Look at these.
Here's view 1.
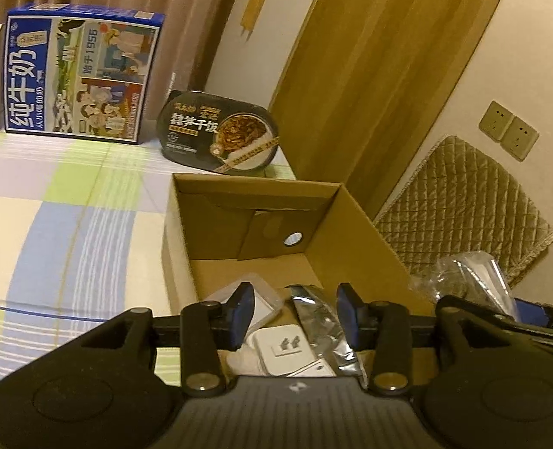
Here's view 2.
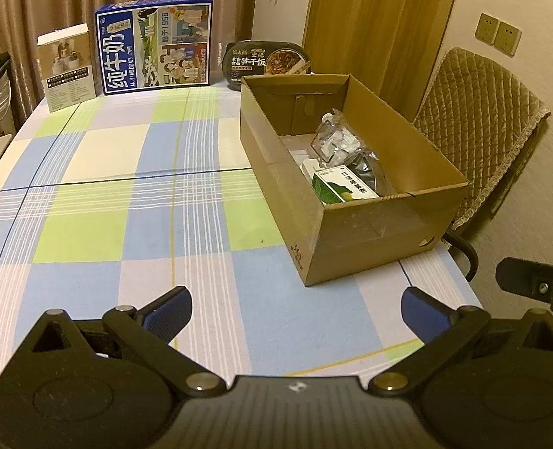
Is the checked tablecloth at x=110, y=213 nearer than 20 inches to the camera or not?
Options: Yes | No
Yes
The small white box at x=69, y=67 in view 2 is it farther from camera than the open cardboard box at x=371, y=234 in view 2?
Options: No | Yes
Yes
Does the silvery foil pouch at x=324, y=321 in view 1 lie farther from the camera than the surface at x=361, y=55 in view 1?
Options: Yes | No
No
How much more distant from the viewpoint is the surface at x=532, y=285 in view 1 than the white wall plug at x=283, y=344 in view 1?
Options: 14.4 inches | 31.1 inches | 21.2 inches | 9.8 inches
9.8 inches
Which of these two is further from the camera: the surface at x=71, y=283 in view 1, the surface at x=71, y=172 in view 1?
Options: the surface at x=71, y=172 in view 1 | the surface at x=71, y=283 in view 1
the surface at x=71, y=172 in view 1
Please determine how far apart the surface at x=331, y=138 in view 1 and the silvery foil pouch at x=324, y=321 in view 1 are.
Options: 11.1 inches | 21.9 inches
21.9 inches
